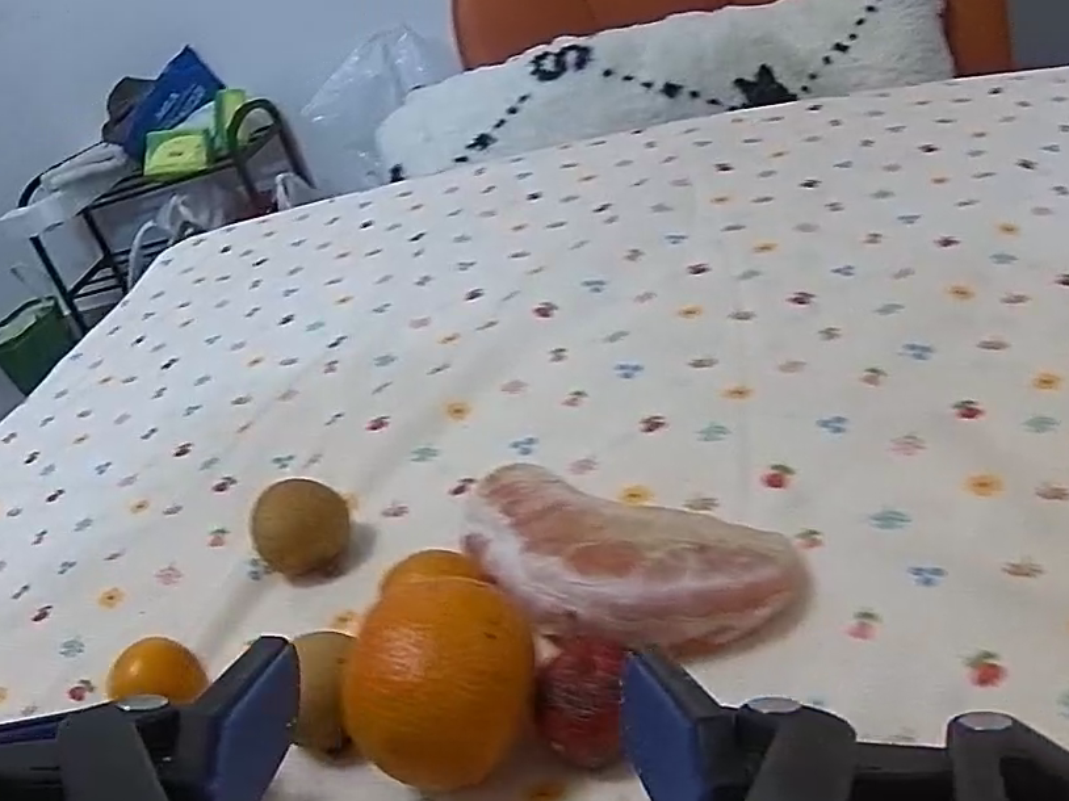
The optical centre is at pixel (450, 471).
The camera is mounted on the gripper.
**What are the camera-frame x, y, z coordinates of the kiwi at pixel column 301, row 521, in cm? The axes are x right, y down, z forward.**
(-4.2, 2.6, 26.2)

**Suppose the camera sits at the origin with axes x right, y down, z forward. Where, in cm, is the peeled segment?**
(4.5, 3.2, 19.9)

